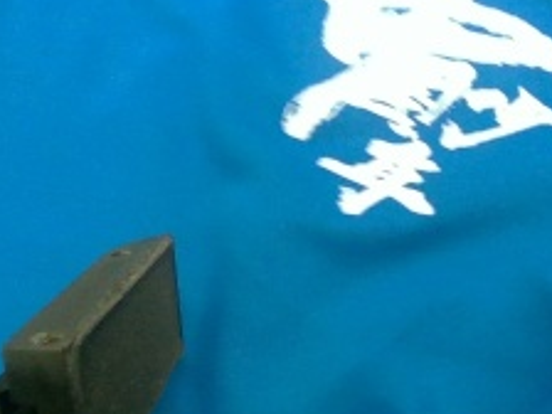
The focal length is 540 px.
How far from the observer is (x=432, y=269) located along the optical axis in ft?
0.418

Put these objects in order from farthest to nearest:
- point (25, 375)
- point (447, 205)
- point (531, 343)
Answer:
point (447, 205) > point (531, 343) > point (25, 375)

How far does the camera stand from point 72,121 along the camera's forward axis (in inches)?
5.99

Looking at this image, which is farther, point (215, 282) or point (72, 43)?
point (72, 43)

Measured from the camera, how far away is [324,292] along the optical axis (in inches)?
5.05

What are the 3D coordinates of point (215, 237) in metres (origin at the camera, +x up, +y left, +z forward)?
(-0.007, 0.013, 0.125)

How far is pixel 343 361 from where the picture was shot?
0.121 meters

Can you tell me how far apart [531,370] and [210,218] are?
83 millimetres

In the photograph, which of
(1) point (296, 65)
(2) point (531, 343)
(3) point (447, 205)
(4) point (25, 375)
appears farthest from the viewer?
(1) point (296, 65)

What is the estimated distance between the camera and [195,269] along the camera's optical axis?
0.119 metres

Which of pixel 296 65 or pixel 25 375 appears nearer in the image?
pixel 25 375

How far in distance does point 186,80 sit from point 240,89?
1.6 cm

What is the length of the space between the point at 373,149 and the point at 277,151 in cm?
2.6

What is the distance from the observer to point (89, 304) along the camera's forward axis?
0.250 feet

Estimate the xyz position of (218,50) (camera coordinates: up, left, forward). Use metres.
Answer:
(0.044, 0.016, 0.158)

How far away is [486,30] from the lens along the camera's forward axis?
15.4 cm

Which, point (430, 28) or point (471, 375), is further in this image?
point (430, 28)

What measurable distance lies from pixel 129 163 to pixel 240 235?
4.0 centimetres

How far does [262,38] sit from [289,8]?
0.043 ft

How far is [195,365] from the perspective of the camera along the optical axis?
0.346 ft

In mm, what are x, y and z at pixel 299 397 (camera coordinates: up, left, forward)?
(-43, -5, 119)

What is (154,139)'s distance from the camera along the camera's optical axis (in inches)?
5.88

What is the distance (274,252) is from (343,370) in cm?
3.3
